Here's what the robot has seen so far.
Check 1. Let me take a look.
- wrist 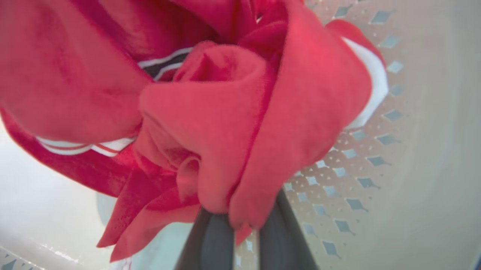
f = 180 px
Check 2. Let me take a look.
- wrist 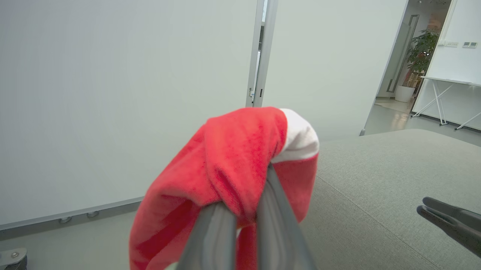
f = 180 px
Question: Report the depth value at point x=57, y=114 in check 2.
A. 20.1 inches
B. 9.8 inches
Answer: A.

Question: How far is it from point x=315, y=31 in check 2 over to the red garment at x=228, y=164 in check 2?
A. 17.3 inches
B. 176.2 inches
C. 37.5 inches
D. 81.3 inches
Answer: C.

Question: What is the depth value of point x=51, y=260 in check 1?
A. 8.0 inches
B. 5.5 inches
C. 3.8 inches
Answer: B.

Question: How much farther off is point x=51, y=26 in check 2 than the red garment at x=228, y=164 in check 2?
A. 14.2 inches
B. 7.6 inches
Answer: A.

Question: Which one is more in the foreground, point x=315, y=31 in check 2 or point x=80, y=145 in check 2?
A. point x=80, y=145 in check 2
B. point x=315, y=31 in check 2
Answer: A.

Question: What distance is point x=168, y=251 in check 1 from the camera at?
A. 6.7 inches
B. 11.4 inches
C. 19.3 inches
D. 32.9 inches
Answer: A.

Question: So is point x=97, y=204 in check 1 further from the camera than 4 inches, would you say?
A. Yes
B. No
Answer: A.

